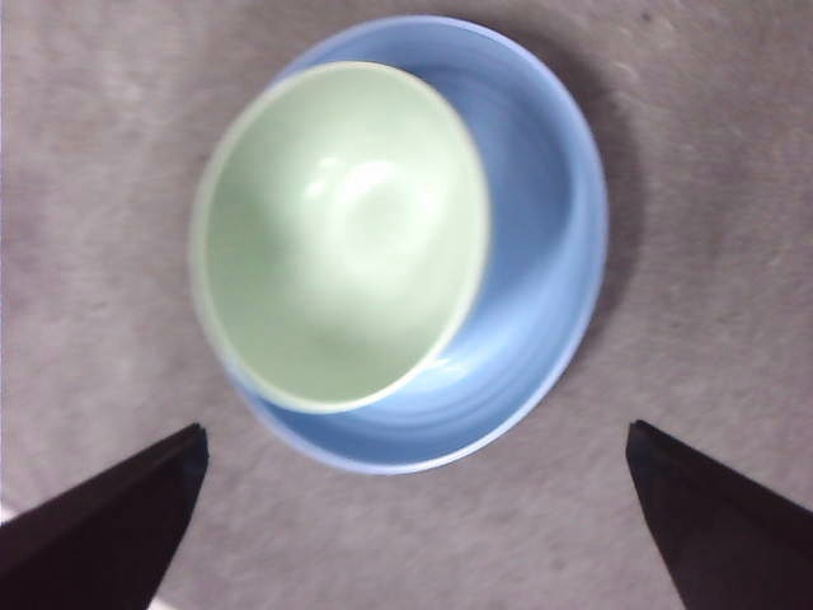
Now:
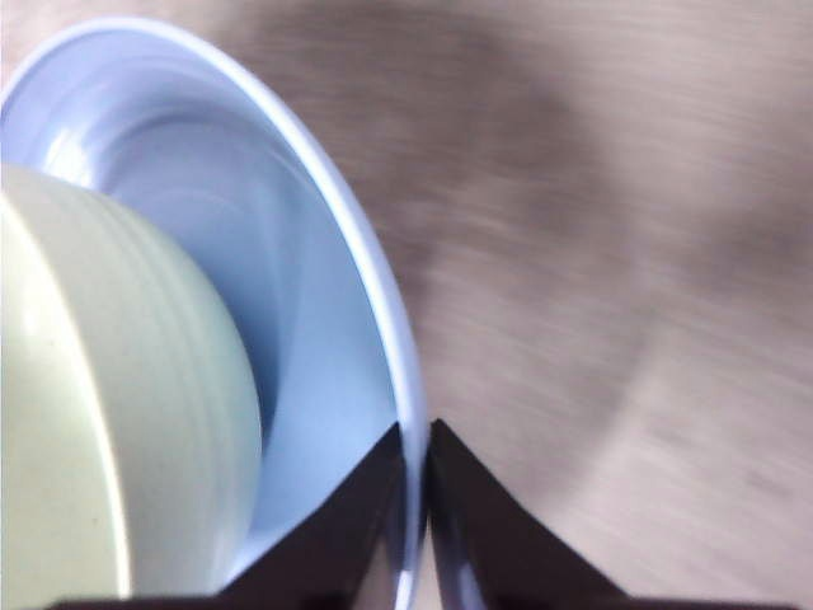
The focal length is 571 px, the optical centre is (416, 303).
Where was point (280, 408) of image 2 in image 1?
[281, 232]
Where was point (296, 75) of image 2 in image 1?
[279, 49]
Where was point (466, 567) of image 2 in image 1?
on the gripper
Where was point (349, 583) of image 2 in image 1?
on the gripper
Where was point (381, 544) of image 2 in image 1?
on the gripper
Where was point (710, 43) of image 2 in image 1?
out of view
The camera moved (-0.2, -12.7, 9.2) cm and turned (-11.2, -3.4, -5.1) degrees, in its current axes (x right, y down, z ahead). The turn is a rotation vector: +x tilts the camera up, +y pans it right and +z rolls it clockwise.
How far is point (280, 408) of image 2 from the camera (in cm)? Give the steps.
Same point in image 1: (281, 232)
Lens distortion: small
With the camera's turn undone = (281, 232) rotated by (11.2, 3.4, 5.1) degrees = (323, 105)
Parallax in y = 105 - 408 = -303 px
Pixels from centre = 105 - 303 = -198 px
Depth = (focal length · move down - pixels from centre · move ahead) / parallax = (571 · (-12.7) - (-198) · 9.2) / (-303) = (-7251.7 - (-1821.6)) / (-303) = -5430.1 / (-303) = 17.9 cm
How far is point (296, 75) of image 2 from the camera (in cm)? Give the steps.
Same point in image 1: (279, 49)
Lens distortion: small
With the camera's turn undone = (279, 49) rotated by (11.2, 3.4, 5.1) degrees = (331, -107)
Parallax in y = -107 - 75 = -182 px
Pixels from centre = -107 - 303 = -410 px
Depth = (focal length · move down - pixels from centre · move ahead) / parallax = (571 · (-12.7) - (-410) · 9.2) / (-182) = (-7251.7 - (-3772)) / (-182) = -3479.7 / (-182) = 19.1 cm
